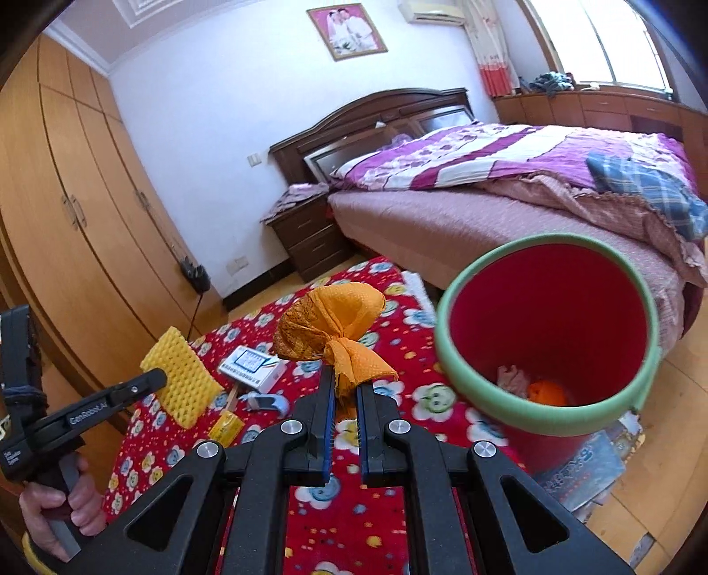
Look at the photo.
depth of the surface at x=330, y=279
0.483 m
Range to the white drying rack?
no white drying rack visible
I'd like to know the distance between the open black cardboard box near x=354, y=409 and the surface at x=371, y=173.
not in this picture
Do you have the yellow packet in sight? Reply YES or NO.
YES
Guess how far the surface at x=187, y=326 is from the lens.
1.197 m
